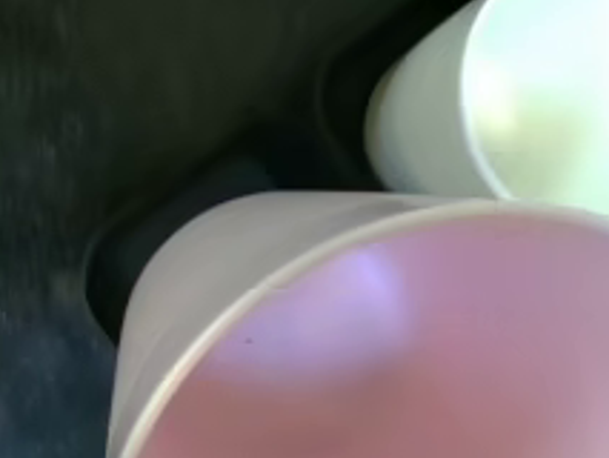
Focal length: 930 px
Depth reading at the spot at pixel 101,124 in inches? 11.7 inches
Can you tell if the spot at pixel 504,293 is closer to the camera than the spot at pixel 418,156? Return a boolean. true
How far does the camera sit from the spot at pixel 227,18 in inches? 12.4 inches
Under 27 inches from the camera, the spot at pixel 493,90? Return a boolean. true
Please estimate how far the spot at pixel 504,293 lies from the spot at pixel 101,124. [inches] 7.1 inches
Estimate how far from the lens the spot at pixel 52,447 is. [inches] 11.3 inches
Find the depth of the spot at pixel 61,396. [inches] 11.4 inches
